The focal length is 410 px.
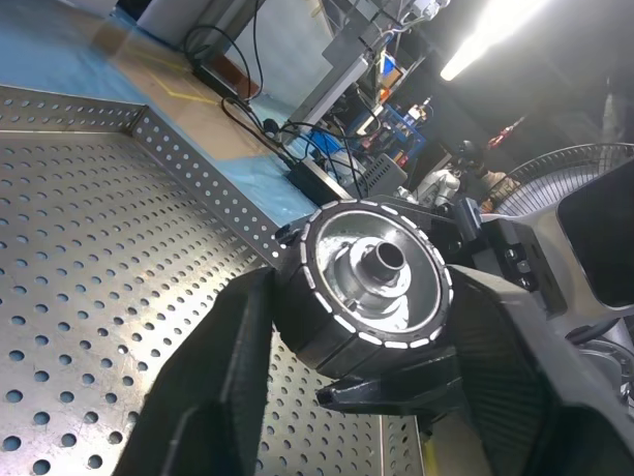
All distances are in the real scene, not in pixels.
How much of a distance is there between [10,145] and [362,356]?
0.322 meters

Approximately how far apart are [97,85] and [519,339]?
0.563 meters

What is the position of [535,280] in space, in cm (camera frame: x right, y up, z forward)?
(7.9, -1.6, 14.7)

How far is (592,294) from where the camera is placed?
14.7cm

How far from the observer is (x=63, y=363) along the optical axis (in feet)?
0.638

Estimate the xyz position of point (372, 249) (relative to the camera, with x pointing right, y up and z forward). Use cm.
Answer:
(1.3, -0.3, 9.7)

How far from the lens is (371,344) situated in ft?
0.277

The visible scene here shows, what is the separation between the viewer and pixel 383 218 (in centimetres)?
11.8

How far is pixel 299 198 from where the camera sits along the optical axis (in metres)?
0.812

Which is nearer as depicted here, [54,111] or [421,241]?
[421,241]

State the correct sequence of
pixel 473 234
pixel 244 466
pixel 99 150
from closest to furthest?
1. pixel 244 466
2. pixel 473 234
3. pixel 99 150

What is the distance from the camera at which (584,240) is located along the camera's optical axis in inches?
5.81

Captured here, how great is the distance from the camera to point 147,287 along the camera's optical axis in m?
0.283

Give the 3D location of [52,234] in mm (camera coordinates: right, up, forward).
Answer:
(-168, 2, 254)

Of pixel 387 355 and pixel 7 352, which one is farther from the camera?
pixel 7 352

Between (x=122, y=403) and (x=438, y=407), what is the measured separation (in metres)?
0.165

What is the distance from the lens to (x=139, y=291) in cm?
27.4

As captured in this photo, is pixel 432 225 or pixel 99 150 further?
pixel 99 150

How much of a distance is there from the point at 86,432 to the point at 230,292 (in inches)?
5.70

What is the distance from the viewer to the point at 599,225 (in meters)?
0.145

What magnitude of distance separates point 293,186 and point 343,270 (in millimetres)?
764

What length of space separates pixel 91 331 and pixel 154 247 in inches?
4.53

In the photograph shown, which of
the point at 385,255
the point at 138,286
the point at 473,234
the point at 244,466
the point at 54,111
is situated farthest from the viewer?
the point at 54,111
